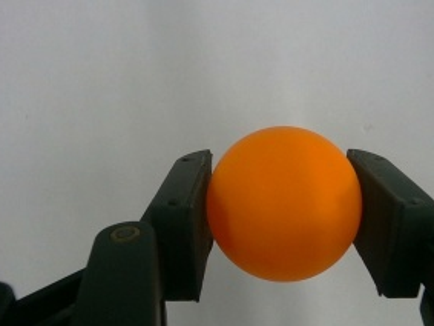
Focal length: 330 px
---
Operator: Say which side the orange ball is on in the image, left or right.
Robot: right
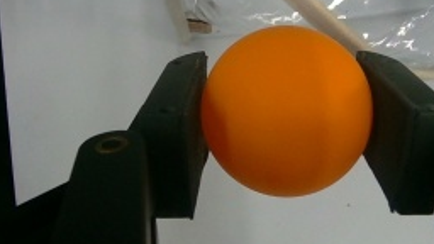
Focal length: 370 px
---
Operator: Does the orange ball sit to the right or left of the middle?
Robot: right
